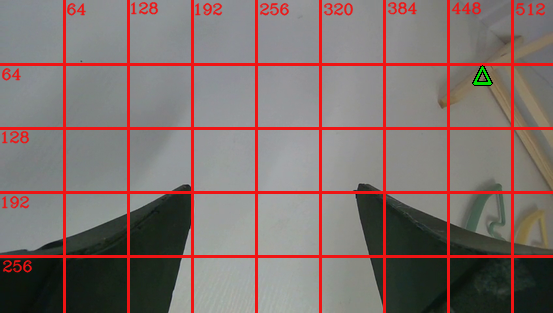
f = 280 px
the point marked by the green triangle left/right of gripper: right
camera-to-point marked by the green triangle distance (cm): 41.8
